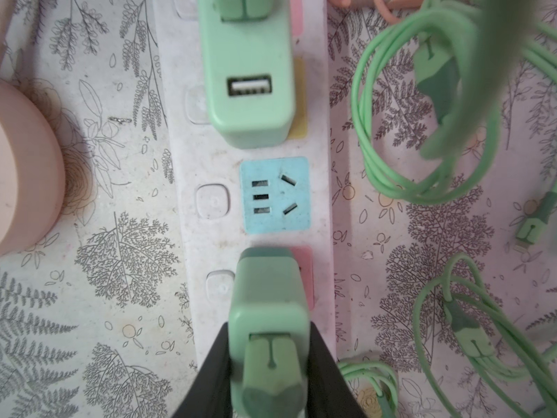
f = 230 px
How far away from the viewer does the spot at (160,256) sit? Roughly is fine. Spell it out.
Fifteen centimetres.
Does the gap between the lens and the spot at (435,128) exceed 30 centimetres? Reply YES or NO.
NO.
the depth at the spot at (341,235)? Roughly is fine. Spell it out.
Fifteen centimetres.
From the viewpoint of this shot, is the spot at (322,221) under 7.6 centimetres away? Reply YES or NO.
NO.
